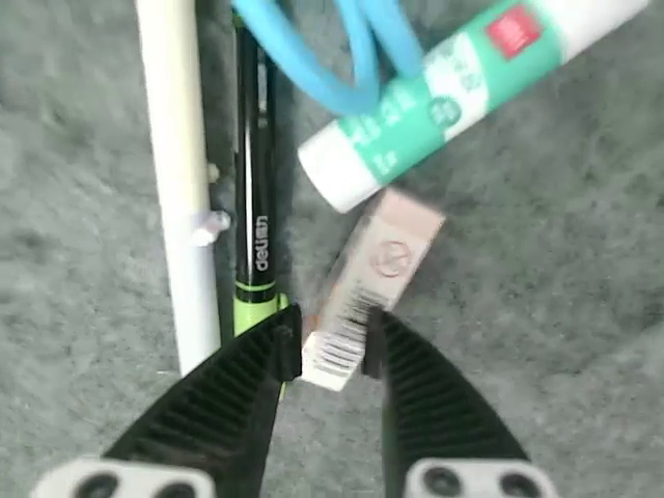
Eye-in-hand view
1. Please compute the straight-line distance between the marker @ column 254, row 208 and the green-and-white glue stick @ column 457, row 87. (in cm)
About 5.9 centimeters.
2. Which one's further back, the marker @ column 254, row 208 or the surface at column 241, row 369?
The marker @ column 254, row 208.
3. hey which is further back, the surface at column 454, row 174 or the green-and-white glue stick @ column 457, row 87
The surface at column 454, row 174.
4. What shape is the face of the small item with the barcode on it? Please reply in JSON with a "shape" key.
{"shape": "rectangle"}
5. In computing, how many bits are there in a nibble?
Four bits
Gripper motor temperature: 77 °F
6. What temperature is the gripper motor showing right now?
77 °F
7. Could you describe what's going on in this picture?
A dark two-fingered gripper reaches in over a grey surface scattered with stationery-like items. There is a long white stick, a black pen-like item with lime green parts, a green and white tube, and a small pale block with a barcode between the gripper's fingertips. Part of something with light blue loops shows at the top.
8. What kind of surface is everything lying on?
The things are lying on a mottled grey surface that looks a bit like stone.
